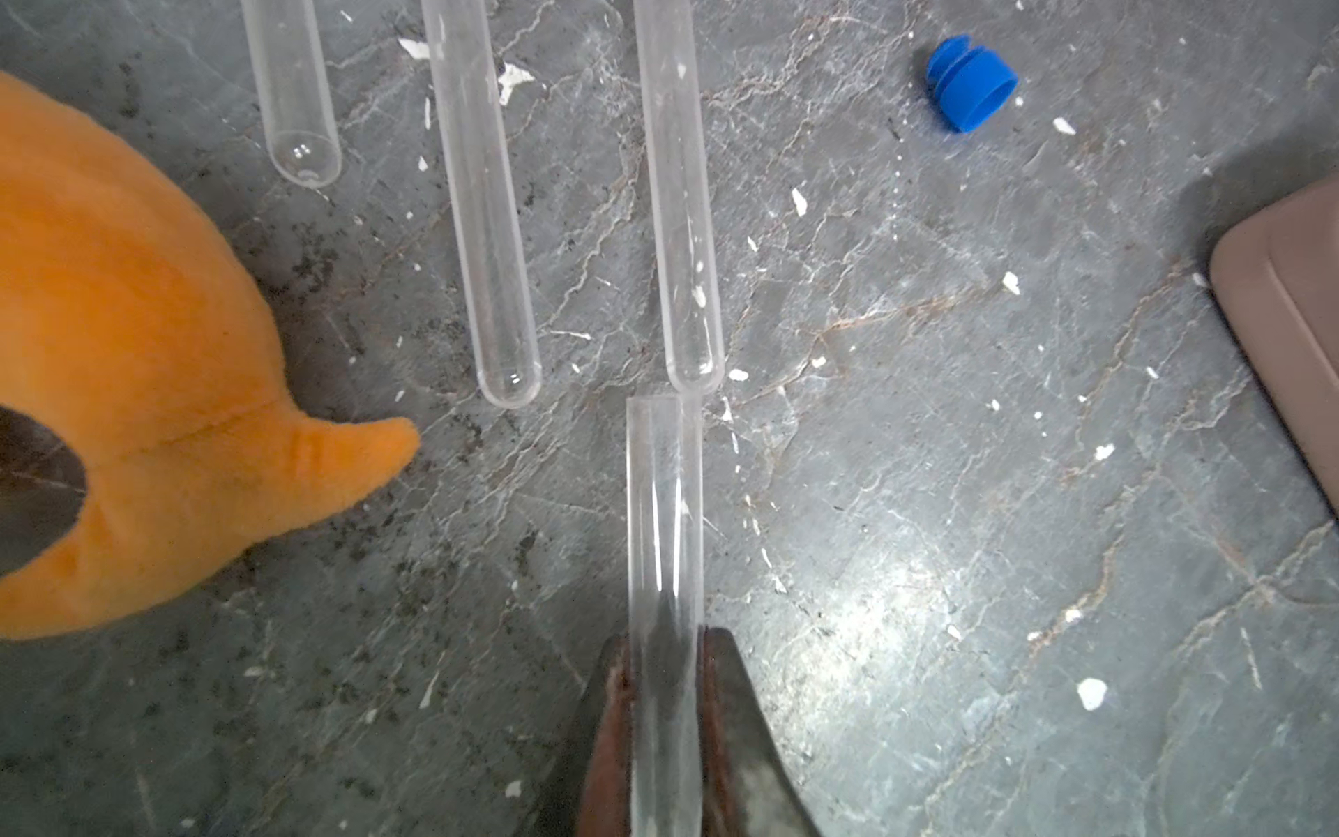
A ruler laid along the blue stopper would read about 2.3 centimeters.
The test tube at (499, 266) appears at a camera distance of 10.6 centimeters.
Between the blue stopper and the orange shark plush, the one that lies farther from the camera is the blue stopper.
